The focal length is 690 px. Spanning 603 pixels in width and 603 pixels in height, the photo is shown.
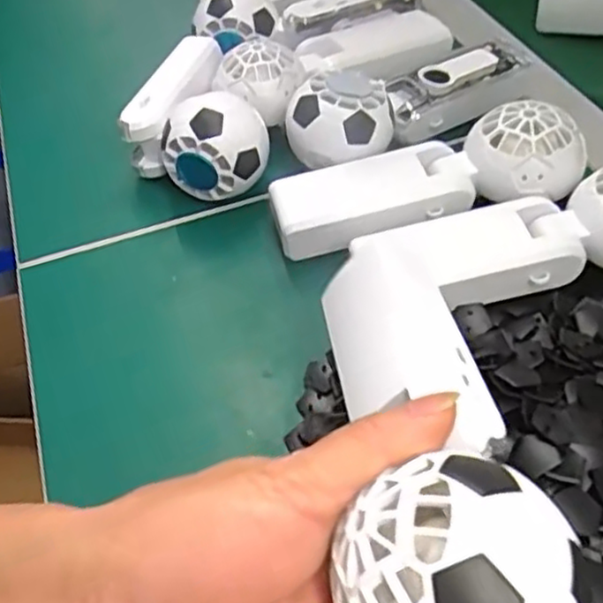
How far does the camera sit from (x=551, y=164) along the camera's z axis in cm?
37.5

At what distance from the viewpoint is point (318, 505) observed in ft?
0.617

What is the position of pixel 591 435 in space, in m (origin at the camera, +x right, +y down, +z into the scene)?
(0.121, 0.055, 0.311)

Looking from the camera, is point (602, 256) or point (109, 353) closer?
point (602, 256)

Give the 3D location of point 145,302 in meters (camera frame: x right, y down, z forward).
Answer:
(-0.091, 0.000, 0.397)

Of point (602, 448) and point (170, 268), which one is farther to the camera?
point (170, 268)

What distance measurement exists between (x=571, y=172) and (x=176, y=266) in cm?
22.2

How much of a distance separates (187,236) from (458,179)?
159 mm

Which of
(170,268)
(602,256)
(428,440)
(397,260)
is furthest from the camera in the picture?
(170,268)

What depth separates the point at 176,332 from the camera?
0.386 metres

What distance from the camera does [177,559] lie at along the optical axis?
6.96 inches

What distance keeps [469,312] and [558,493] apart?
0.319 ft

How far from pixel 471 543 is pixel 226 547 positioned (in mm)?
59

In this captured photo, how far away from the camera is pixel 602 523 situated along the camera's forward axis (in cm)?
29.2

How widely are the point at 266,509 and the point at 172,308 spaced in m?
0.224

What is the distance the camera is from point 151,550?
178mm

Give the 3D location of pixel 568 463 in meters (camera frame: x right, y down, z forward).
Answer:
(0.106, 0.064, 0.298)

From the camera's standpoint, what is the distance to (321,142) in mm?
398

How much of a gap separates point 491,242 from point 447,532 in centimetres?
20.9

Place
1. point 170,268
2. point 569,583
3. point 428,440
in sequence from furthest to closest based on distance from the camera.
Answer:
1. point 170,268
2. point 428,440
3. point 569,583

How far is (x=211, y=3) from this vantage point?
46.4 cm

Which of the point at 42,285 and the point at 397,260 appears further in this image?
the point at 42,285

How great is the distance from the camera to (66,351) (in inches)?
15.68
